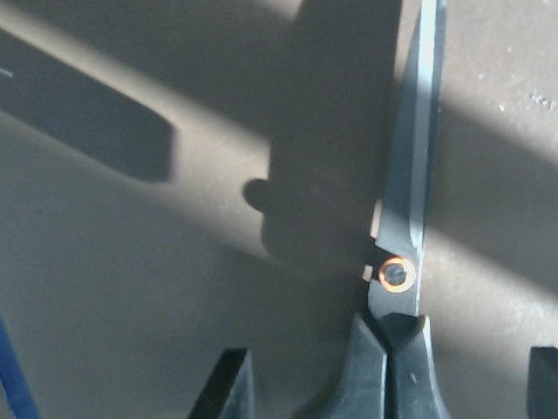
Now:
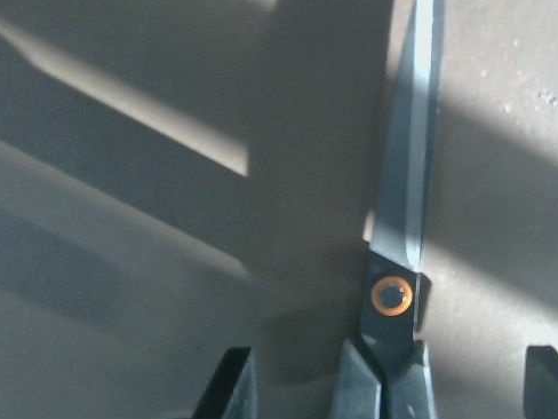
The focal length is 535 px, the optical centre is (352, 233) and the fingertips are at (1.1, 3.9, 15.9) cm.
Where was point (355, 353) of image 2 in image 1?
[363, 325]
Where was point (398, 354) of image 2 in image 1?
[402, 327]
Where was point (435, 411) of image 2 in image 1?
[435, 379]
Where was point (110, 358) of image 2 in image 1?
[145, 330]
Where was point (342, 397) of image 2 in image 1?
[352, 365]
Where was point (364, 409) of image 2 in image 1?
[371, 376]
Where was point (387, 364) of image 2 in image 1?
[392, 336]
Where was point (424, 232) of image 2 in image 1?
[426, 219]
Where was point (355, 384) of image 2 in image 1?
[363, 353]
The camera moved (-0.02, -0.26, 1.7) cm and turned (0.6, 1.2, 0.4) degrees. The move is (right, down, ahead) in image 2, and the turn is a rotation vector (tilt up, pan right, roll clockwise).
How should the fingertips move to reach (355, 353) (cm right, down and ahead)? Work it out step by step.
Match in image 1: (363, 325)
Lens distortion: small
Corrected for the turn = (363, 325) rotated by (-0.6, -1.2, -0.4) degrees = (352, 331)
Disparity in y = 331 − 353 = -22 px
Pixels from centre = 331 − 233 = 98 px
Depth = (focal length × move down − pixels from centre × move ahead) / disparity = (535 × (-0.26) − 98 × 1.7) / (-22) = (-139.1 − 166.6) / (-22) = -305.7 / (-22) = 13.9 cm
Right of the camera = (x − centre x) × depth / focal length = (355 − 352) × 13.9 / 535 = 0.1 cm
Down from the camera = (y − centre y) × depth / focal length = (353 − 233) × 13.9 / 535 = 3.1 cm
From the fingertips = (right, down, depth) − fingertips = (0.1, 3.1, 13.9) − (1.1, 3.9, 15.9) = (-1.0, -0.8, -2.0) cm
Would closing now pinch that exact spot? maybe
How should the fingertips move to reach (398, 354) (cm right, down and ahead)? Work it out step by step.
Match in image 1: (402, 327)
Lens distortion: small
Corrected for the turn = (402, 327) rotated by (-0.6, -1.2, -0.4) degrees = (391, 332)
Disparity in y = 332 − 354 = -22 px
Pixels from centre = 332 − 233 = 99 px
Depth = (focal length × move down − pixels from centre × move ahead) / disparity = (535 × (-0.26) − 99 × 1.7) / (-22) = (-139.1 − 168.3) / (-22) = -307.4 / (-22) = 14.0 cm
Right of the camera = (x − centre x) × depth / focal length = (398 − 352) × 14.0 / 535 = 1.2 cm
Down from the camera = (y − centre y) × depth / focal length = (354 − 233) × 14.0 / 535 = 3.2 cm
From the fingertips = (right, down, depth) − fingertips = (1.2, 3.2, 14.0) − (1.1, 3.9, 15.9) = (0.1, -0.7, -1.9) cm
Would closing now pinch that exact spot? maybe
